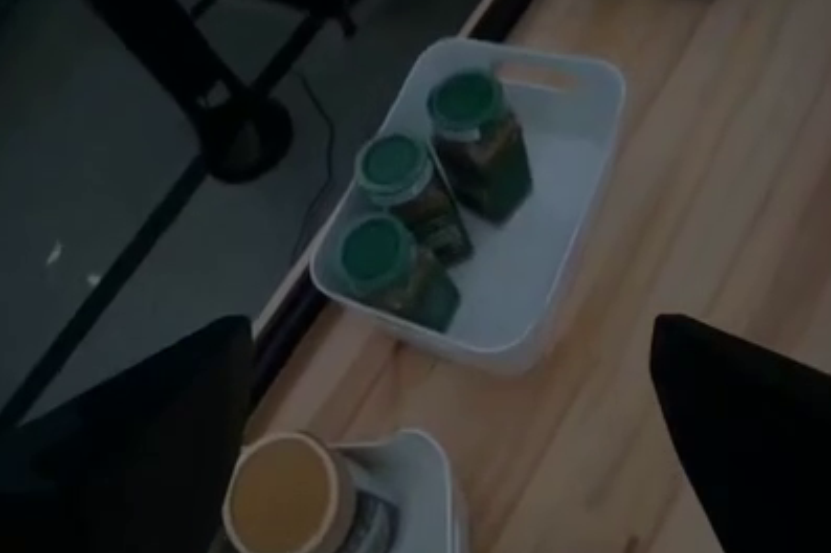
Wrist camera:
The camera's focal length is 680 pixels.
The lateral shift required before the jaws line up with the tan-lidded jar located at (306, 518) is 5.1 centimeters left.
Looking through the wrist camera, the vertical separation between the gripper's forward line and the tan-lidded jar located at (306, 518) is 16.5 centimeters down.
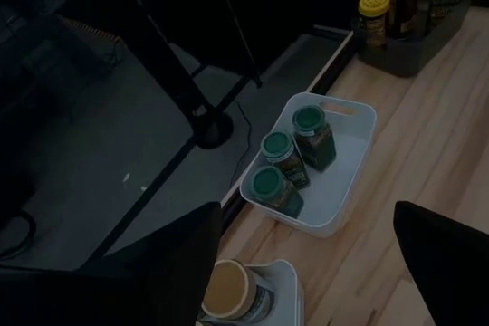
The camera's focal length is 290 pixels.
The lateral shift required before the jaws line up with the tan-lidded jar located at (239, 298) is 5.6 centimeters left.
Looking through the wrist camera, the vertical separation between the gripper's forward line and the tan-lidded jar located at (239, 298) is 17.1 centimeters down.
